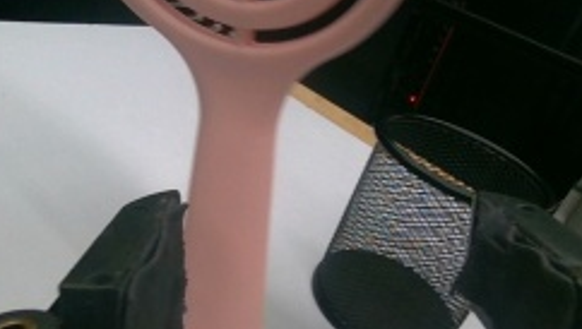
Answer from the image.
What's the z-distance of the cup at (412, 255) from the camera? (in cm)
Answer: 23.3 cm
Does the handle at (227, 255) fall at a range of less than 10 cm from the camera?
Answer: no
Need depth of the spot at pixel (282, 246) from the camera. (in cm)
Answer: 31.1 cm
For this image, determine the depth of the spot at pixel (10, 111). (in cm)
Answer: 33.8 cm
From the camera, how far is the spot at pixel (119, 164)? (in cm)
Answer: 32.8 cm
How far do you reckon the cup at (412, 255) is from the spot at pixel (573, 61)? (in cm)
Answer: 99.2 cm
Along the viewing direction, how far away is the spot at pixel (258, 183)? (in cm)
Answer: 13.7 cm
